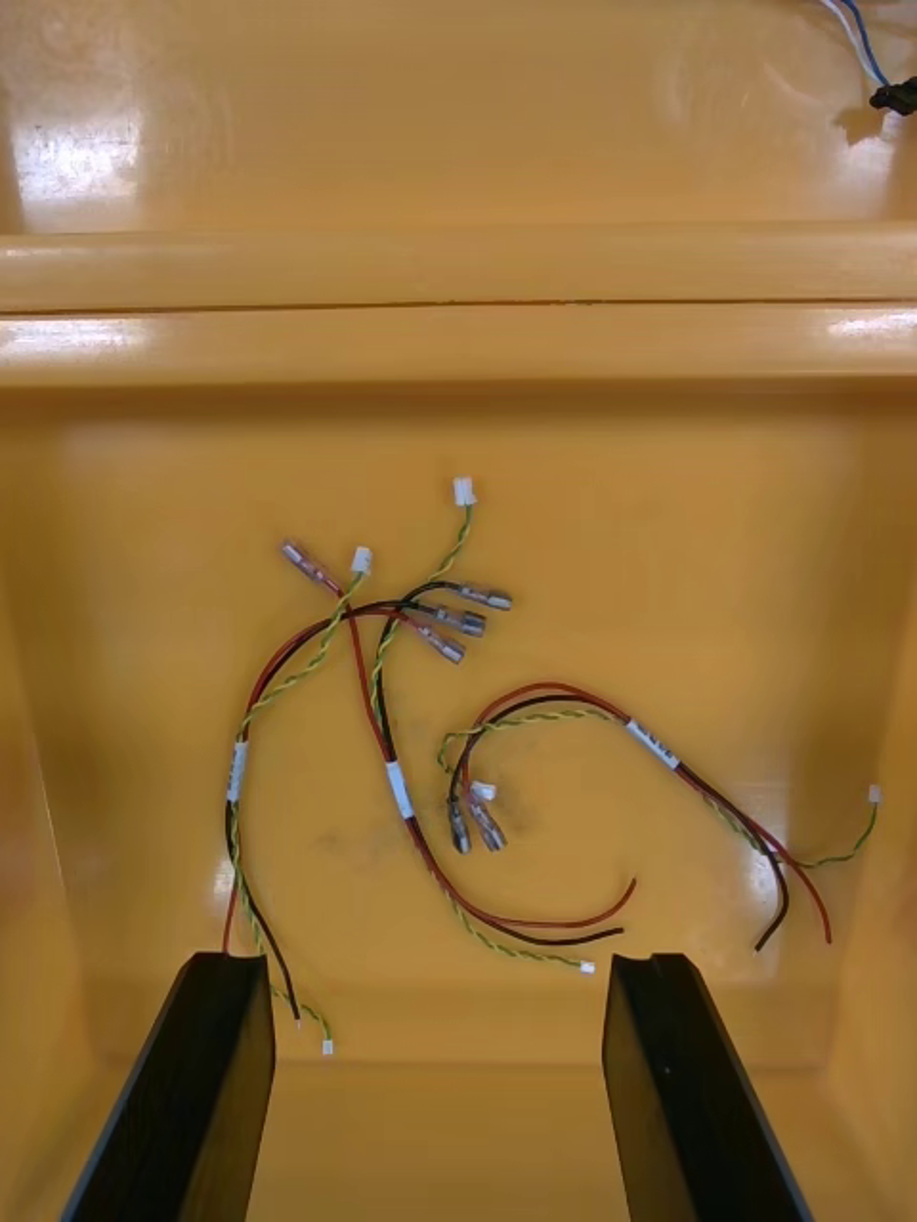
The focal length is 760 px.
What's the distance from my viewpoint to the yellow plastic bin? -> I'd estimate 16cm.
